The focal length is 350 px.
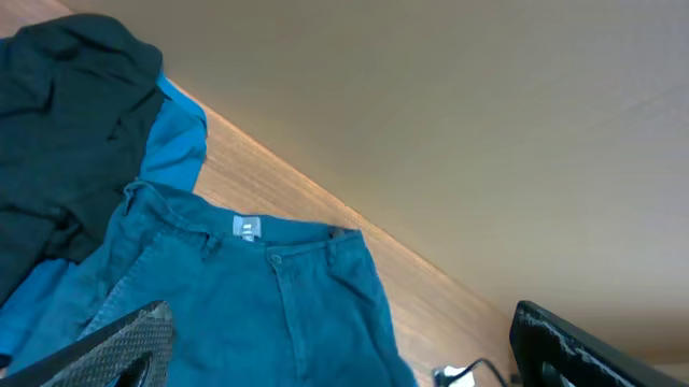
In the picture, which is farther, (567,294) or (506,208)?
(567,294)

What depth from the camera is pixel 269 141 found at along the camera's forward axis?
59.3 centimetres

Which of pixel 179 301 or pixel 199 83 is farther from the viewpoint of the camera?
pixel 199 83

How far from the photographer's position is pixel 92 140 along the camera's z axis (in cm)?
38.8

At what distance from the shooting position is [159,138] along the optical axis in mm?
460

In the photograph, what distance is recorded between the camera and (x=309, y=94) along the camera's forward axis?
0.512m

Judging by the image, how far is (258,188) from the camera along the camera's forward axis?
549mm

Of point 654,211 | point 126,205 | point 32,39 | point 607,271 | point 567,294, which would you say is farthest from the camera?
point 567,294

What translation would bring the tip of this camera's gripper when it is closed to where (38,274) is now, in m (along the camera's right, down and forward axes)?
(-0.280, 0.040, 0.221)

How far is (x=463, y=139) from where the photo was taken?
1.683 feet

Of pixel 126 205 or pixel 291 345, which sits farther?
pixel 291 345

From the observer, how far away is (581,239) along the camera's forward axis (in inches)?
23.99

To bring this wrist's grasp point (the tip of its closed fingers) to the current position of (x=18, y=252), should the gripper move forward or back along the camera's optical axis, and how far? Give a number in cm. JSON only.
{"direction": "forward", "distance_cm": 21.1}

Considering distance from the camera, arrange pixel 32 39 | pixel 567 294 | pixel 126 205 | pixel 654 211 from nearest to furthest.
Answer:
pixel 126 205 → pixel 32 39 → pixel 654 211 → pixel 567 294

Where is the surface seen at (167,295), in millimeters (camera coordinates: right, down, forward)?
(-194, 110, 379)

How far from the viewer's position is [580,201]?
0.549 meters

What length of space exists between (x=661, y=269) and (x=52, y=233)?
0.900 metres

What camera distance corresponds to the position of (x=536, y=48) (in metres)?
0.404

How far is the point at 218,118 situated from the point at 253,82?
9.7cm

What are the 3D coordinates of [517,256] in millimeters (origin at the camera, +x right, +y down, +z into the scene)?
(335, 120, 676)

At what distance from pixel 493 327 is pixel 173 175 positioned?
0.728 meters

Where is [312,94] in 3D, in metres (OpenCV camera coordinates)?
(-0.048, -0.147, 0.511)

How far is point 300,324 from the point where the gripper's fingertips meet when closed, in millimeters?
388

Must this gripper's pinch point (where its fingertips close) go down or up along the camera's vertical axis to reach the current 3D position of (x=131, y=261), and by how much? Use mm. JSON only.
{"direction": "down", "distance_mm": 38}

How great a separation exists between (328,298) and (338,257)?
2.30 inches

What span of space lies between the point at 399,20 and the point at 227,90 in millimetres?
279
